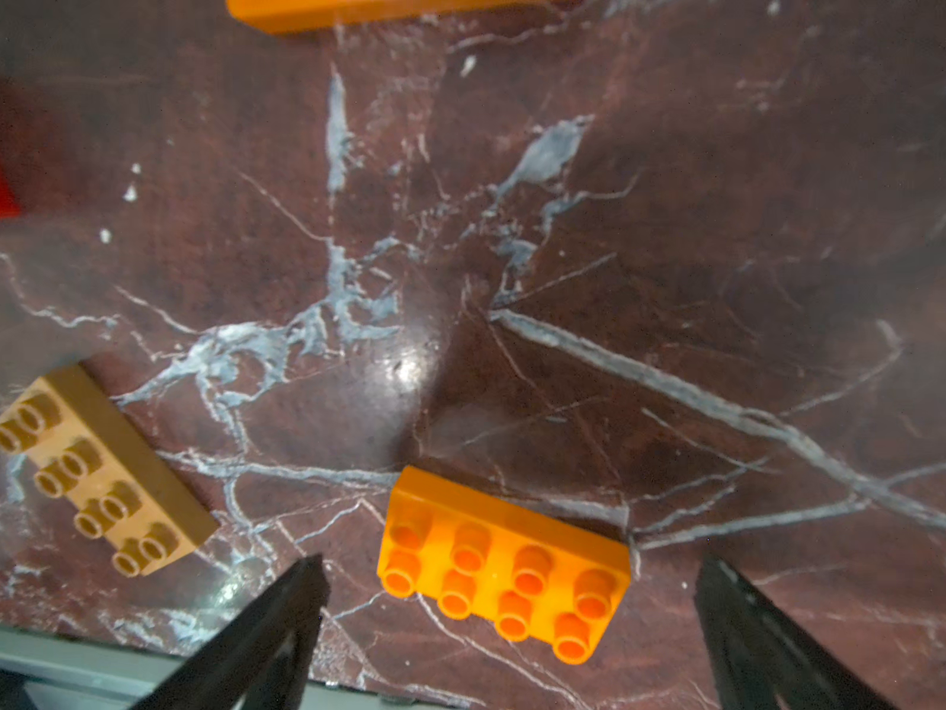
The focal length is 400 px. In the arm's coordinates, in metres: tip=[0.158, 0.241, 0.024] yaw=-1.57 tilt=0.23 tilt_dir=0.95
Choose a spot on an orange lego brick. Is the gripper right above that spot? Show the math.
Orange lego brick: at (502, 565)
Where the gripper would land: (515, 552)
Offset right in the picture: about -0.003 m
Offset up in the picture: about -0.005 m
Picture right, in the arm's axes = (cos(yaw), sin(yaw)) = (cos(-1.57), sin(-1.57)) = (0.001, -1.000)
Picture up, in the arm's axes = (-sin(yaw), cos(yaw)) = (1.000, 0.001)
Move = offset right * picture right + offset up * picture up = -0.003 * (0.001, -1.000) + (-0.005) * (1.000, 0.001) = (-0.005, 0.003) m
Goal = tip + move = (0.158, 0.241) + (-0.005, 0.003) = (0.153, 0.244) m
Distance to move = sqrt((-0.005)^2 + 0.003^2) = 0.006 m
Lined up (within 0.02 m)? 0.006 < 0.02, so yes
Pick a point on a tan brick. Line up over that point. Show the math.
Tan brick: at (103, 469)
Where the gripper would land: (515, 552)
Offset right in the picture: about -0.127 m
Offset up in the picture: about 0.007 m
Picture right, in the arm's axes = (cos(yaw), sin(yaw)) = (cos(-1.57), sin(-1.57)) = (0.001, -1.000)
Picture up, in the arm's axes = (-sin(yaw), cos(yaw)) = (1.000, 0.001)
Move = offset right * picture right + offset up * picture up = -0.127 * (0.001, -1.000) + 0.007 * (1.000, 0.001) = (0.007, 0.127) m
Goal = tip + move = (0.158, 0.241) + (0.007, 0.127) = (0.165, 0.368) m
Distance to move = sqrt(0.007^2 + 0.127^2) = 0.127 m
Lined up before the move (within 0.02 m)? 0.127 >= 0.02, so no
